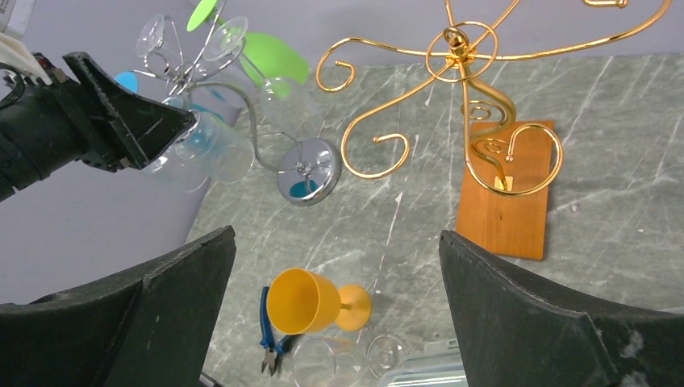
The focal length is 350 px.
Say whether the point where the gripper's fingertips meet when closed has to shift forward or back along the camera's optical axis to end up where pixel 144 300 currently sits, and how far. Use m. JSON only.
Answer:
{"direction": "back", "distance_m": 0.065}

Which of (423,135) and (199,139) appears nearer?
(199,139)

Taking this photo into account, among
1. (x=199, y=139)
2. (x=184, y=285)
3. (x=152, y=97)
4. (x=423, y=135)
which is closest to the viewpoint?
(x=184, y=285)

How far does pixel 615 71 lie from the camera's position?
1.724 feet

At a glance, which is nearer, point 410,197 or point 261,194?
point 410,197

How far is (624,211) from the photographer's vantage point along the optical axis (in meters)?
0.460

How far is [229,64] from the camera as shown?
1.322ft

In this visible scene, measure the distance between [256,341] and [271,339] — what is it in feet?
0.139

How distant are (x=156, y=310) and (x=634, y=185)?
1.886 feet

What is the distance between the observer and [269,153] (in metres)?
0.810

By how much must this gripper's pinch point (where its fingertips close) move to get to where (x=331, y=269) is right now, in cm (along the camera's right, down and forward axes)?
(-2.5, 12.2, 48.2)

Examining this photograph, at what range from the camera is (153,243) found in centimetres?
80.4

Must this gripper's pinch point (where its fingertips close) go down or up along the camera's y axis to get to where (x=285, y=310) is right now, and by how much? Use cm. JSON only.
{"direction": "down", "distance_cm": 14.6}

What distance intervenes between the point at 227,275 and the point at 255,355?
1.904 ft

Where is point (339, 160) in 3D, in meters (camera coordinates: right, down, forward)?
(-0.017, -0.062, 0.704)

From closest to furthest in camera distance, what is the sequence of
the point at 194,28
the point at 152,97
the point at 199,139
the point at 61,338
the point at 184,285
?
the point at 61,338 → the point at 184,285 → the point at 199,139 → the point at 194,28 → the point at 152,97

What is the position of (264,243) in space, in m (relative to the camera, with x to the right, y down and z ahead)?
(-0.174, 0.107, 0.723)

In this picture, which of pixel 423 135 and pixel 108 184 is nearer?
pixel 423 135

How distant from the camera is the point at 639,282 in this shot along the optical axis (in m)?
0.427

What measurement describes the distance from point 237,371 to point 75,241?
1.321 ft

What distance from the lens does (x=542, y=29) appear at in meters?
0.539

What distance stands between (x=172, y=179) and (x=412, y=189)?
381 millimetres

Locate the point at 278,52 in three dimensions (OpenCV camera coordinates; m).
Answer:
(-0.105, -0.211, 0.525)

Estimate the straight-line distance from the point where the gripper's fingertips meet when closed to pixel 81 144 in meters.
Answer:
0.262

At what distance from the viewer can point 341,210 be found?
2.180 ft

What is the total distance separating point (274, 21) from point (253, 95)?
28.3 centimetres

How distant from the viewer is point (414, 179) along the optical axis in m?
0.616
